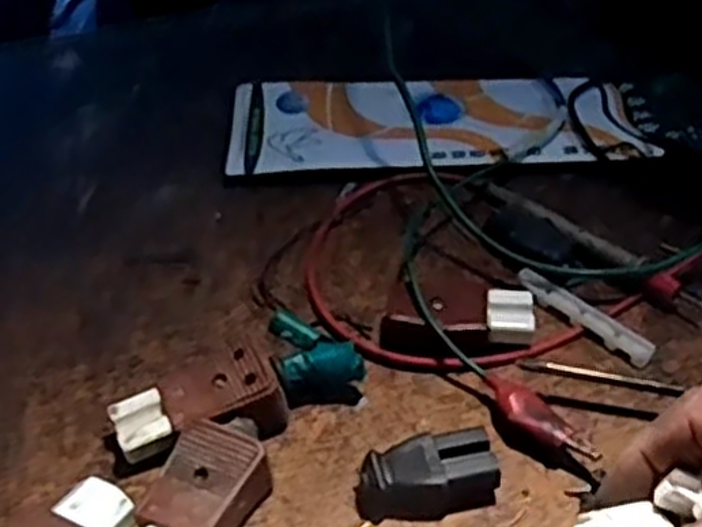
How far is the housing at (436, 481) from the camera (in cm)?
32.7
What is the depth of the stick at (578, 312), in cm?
38.6
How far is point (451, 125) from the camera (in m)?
0.478
